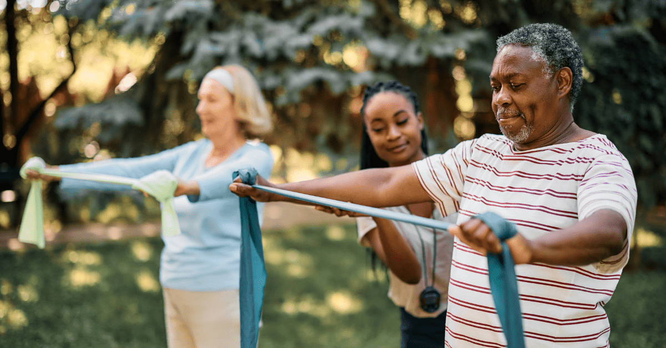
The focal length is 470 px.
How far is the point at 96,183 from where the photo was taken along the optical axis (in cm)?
296

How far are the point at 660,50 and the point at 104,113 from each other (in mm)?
5882

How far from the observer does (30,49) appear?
27.0 feet

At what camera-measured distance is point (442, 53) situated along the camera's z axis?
170 inches

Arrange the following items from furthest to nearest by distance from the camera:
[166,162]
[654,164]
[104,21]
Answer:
[654,164] → [104,21] → [166,162]

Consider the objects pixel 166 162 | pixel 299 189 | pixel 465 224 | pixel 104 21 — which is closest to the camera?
pixel 465 224

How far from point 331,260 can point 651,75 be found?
17.0 feet

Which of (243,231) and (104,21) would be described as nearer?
(243,231)

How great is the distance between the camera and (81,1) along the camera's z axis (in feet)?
14.7

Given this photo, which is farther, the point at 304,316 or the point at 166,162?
the point at 304,316

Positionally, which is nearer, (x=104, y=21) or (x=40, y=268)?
(x=104, y=21)

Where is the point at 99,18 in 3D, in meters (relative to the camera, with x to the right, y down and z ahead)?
(-2.36, -1.57, 4.72)

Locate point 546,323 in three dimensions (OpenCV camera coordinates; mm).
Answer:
(633, 442, 1385)

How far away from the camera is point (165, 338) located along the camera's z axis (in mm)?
5180

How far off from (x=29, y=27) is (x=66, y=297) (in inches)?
185

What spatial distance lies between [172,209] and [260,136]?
2.59 feet

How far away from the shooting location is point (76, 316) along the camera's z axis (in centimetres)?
561

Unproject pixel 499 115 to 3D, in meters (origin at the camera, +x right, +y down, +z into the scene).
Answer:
(0.53, -0.19, 1.50)

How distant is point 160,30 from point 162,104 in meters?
1.04

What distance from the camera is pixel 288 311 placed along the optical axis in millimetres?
5867

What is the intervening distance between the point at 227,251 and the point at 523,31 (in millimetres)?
1840

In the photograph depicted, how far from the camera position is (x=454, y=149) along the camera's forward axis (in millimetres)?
1711

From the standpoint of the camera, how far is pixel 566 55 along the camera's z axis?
4.77 ft
